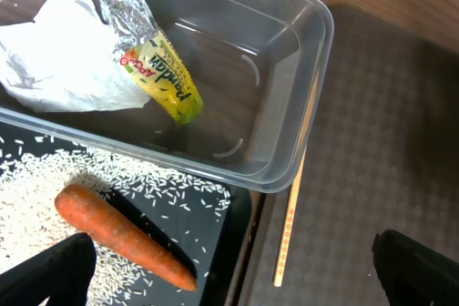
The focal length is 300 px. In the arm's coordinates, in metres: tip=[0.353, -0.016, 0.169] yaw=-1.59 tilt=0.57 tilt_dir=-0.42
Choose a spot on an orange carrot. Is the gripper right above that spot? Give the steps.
Orange carrot: at (94, 218)
Where the gripper would land: (186, 191)
Error right in the picture ≈ -0.071 m
Error up in the picture ≈ -0.015 m
Picture right, in the arm's axes = (cos(yaw), sin(yaw)) = (cos(-1.59), sin(-1.59)) = (-0.019, -1.000)
Picture up, in the arm's axes = (-sin(yaw), cos(yaw)) = (1.000, -0.019)
Move = error right × picture right + error up × picture up = -0.071 × (-0.019, -1.000) + (-0.015) × (1.000, -0.019) = (-0.014, 0.071) m
New position = tip + move = (0.353, -0.016) + (-0.014, 0.071) = (0.339, 0.055) m
Distance to move = √((-0.014)² + 0.071²) = 0.072 m
Lined up (within 0.02 m)? 0.072 ≥ 0.02, so no
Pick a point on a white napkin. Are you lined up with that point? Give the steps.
White napkin: at (45, 56)
Where the gripper would land: (186, 191)
Error right in the picture ≈ -0.113 m
Error up in the picture ≈ 0.110 m
Picture right, in the arm's axes = (cos(yaw), sin(yaw)) = (cos(-1.59), sin(-1.59)) = (-0.019, -1.000)
Picture up, in the arm's axes = (-sin(yaw), cos(yaw)) = (1.000, -0.019)
Move = error right × picture right + error up × picture up = -0.113 × (-0.019, -1.000) + 0.110 × (1.000, -0.019) = (0.112, 0.111) m
New position = tip + move = (0.353, -0.016) + (0.112, 0.111) = (0.465, 0.095) m
Distance to move = √(0.112² + 0.111²) = 0.158 m
Lined up (within 0.02 m)? 0.158 ≥ 0.02, so no
